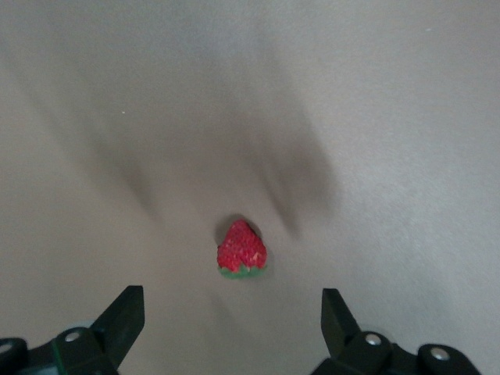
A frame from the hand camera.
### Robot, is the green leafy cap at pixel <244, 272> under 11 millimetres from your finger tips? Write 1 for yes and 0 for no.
0

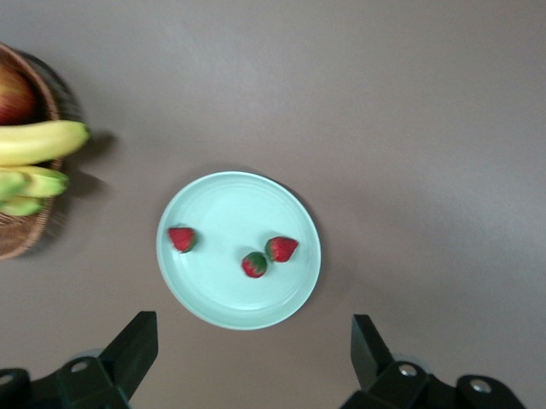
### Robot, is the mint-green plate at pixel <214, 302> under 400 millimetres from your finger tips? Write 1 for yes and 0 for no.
1

